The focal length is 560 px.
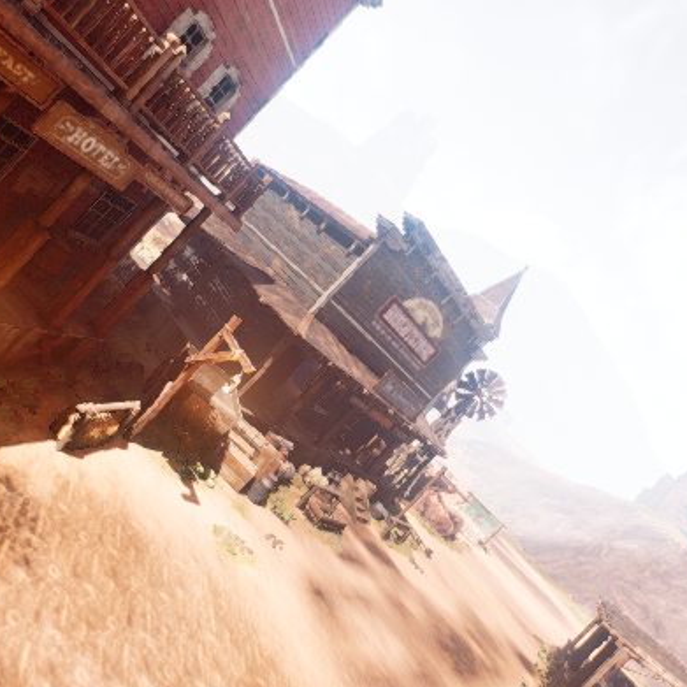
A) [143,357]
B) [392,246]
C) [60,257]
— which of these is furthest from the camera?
[392,246]

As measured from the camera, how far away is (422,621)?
17073mm

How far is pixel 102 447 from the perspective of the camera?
10.4m

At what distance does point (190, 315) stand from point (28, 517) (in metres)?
14.0

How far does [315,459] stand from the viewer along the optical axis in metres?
19.8

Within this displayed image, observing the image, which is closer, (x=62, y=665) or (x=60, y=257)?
(x=62, y=665)

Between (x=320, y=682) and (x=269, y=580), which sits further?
(x=269, y=580)

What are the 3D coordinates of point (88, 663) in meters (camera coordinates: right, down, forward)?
(-2.92, 3.64, 6.40)

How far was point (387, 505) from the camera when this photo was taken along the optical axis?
25215mm

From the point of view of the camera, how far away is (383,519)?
23.4 meters

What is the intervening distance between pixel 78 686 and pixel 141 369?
9.08 m

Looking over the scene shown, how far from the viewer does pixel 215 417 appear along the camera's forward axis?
39.6ft

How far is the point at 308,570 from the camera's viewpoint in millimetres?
13374

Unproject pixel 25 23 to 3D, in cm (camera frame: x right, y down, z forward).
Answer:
(-312, -313, 522)

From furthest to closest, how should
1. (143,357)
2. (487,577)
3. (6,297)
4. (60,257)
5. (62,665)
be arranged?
(487,577) > (143,357) > (60,257) > (6,297) > (62,665)

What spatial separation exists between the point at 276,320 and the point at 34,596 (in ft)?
34.0

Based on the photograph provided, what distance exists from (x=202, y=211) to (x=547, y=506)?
7837cm

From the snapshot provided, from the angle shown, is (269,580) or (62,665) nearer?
(62,665)

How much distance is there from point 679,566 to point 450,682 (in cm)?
6100

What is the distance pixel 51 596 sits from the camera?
22.0 ft

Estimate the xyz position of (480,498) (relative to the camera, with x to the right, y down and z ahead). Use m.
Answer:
(18.38, 20.93, 78.51)

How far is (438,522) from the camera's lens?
101 feet

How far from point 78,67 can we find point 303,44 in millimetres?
10237
